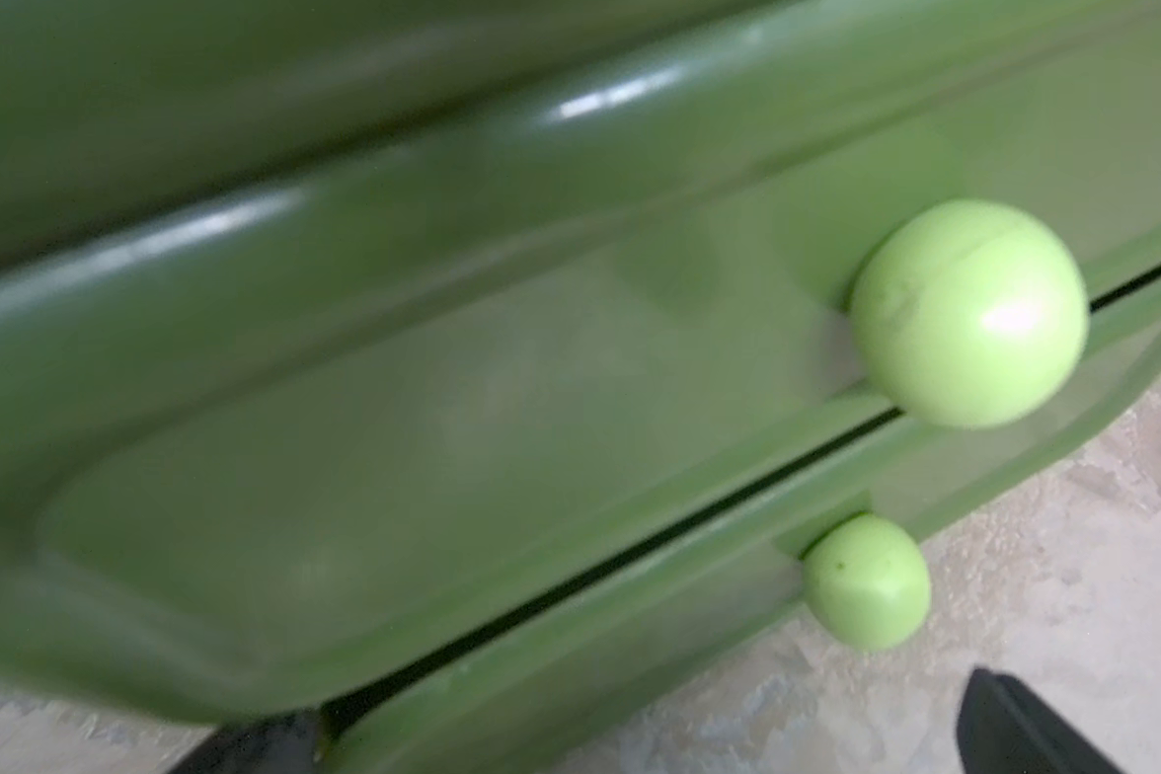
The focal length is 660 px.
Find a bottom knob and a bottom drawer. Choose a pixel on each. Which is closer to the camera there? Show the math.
Bottom knob: at (867, 580), depth ~ 12.2 cm
Bottom drawer: at (655, 684), depth ~ 14.4 cm
Compare the depths: 12.2 < 14.4
Answer: bottom knob
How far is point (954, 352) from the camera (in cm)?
6.9
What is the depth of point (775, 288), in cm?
7.0
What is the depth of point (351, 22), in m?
0.042
